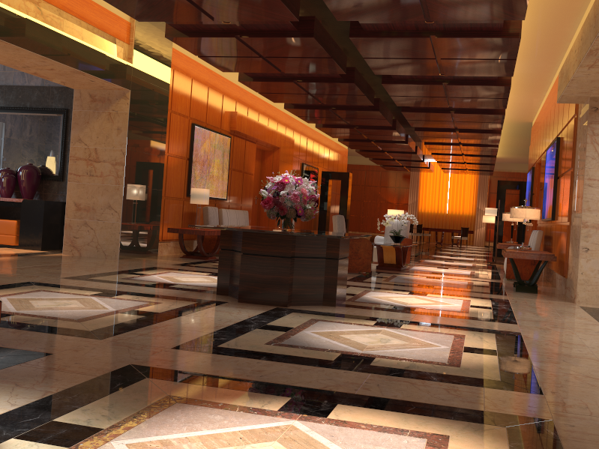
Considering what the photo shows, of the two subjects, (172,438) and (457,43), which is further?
(457,43)

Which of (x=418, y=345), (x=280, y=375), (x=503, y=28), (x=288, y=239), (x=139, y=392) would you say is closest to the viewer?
(x=139, y=392)

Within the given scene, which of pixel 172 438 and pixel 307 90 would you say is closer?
pixel 172 438

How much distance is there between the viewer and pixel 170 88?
40.0 ft

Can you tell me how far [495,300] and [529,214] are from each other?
225 centimetres

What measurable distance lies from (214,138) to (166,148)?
205 cm

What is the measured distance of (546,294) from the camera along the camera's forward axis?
9.73 m

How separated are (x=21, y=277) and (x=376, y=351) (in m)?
4.70

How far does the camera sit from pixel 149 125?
450 inches

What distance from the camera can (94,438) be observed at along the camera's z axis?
261cm

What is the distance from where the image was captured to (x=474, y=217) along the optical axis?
107ft

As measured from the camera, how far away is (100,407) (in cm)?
301

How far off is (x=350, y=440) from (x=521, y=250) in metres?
8.01

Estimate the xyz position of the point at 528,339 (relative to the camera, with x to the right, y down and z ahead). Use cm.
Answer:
(193, 97, 556)

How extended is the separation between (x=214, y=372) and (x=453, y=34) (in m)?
6.06

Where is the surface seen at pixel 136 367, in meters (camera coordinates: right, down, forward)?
(-0.92, 0.80, 3.77)

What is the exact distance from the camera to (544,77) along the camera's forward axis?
13869mm

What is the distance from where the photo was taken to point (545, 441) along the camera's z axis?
9.49 ft

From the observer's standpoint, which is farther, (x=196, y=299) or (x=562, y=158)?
(x=562, y=158)

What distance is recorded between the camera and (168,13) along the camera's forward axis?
816cm

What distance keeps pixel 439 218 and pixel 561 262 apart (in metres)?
23.3

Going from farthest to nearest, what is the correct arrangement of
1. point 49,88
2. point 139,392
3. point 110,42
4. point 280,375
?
point 49,88, point 110,42, point 280,375, point 139,392

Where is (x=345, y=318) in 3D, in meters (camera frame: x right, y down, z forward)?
(0.43, 0.86, 6.07)
